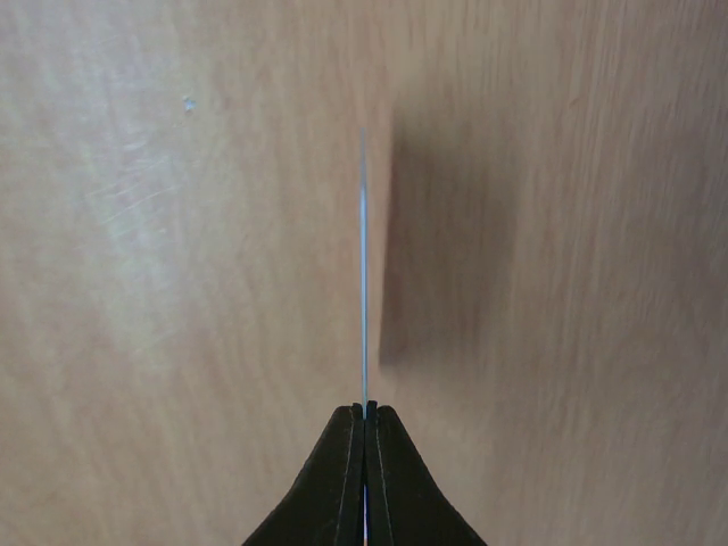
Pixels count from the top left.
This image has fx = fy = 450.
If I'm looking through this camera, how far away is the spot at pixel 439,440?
About 17.3 centimetres.
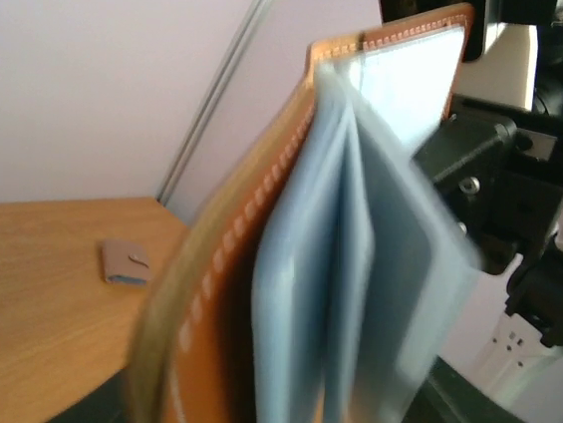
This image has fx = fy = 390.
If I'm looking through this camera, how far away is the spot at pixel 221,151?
About 97.5 centimetres.
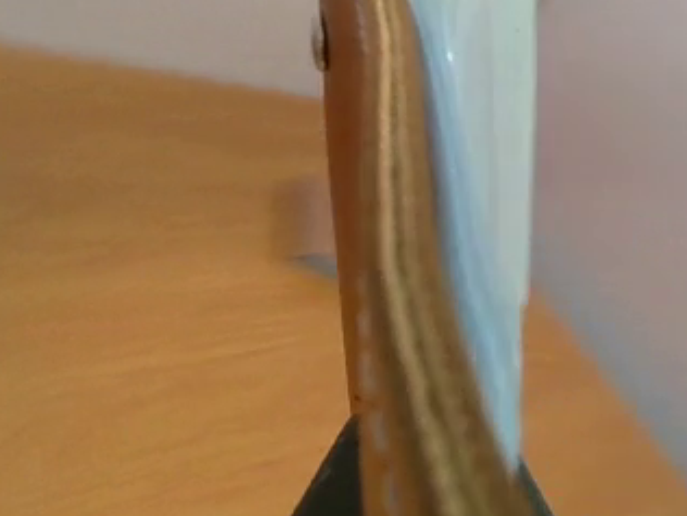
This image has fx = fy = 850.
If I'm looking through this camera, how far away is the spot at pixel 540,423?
About 75.0 centimetres.
